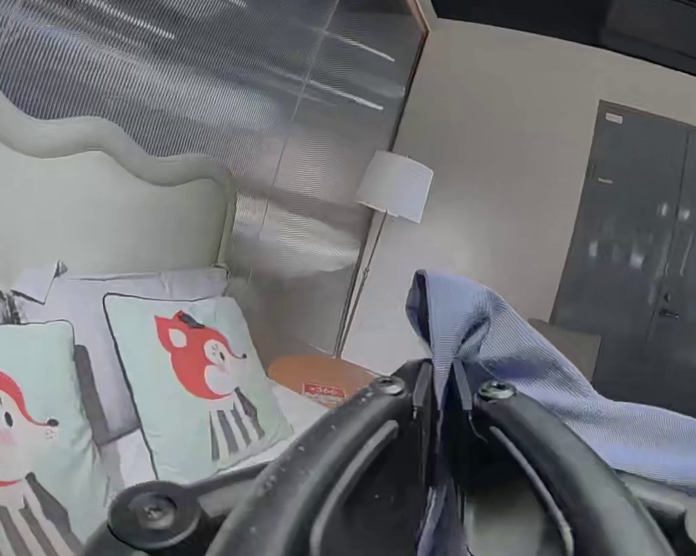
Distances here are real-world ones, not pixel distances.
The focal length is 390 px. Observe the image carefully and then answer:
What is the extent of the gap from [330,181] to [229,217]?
82.5 cm

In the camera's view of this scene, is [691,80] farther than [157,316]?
Yes

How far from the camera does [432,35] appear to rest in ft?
8.139

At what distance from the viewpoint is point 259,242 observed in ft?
5.401

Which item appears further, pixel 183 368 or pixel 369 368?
pixel 369 368

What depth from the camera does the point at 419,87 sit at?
254.8 cm

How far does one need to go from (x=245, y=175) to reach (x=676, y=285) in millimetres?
2621

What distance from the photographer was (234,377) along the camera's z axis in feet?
2.931

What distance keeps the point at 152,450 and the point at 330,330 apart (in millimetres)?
1829

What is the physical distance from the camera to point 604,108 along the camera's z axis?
6.576ft

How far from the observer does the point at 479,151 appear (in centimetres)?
239.7

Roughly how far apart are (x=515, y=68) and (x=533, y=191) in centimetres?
92.3

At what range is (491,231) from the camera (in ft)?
7.858

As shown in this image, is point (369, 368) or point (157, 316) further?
point (369, 368)

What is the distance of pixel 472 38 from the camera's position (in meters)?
2.359

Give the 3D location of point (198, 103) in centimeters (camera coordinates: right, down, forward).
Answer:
(-50.2, -51.7, 110.5)

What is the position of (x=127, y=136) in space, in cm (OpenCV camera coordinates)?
(-61.6, -33.6, 90.5)

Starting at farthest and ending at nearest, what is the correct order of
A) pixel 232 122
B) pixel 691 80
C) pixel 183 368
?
pixel 691 80, pixel 232 122, pixel 183 368

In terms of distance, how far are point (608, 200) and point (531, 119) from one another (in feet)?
2.531

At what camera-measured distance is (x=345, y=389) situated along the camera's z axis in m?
1.624

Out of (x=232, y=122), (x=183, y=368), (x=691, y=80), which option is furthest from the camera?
(x=691, y=80)

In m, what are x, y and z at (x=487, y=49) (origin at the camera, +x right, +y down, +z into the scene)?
(0.958, -1.657, 2.317)

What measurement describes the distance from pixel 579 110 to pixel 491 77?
0.678 m
